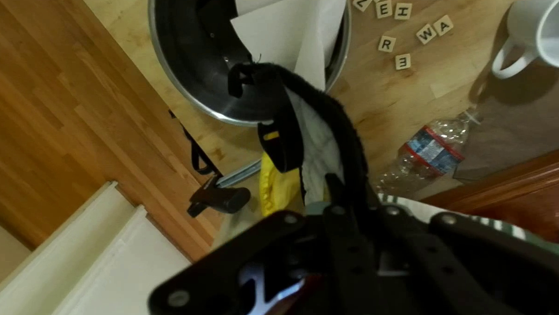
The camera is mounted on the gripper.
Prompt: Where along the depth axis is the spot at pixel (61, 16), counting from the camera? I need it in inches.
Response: It's roughly 57.5 in from the lens.

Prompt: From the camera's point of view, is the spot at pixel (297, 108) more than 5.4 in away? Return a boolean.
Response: true

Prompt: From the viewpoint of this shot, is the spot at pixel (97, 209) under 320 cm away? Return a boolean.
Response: true

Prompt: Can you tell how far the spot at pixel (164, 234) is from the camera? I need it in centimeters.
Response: It's roughly 201.9 cm from the lens.

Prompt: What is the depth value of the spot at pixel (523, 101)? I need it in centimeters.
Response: Its depth is about 45.9 cm.

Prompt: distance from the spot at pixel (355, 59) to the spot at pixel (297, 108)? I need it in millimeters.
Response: Close to 314 mm.

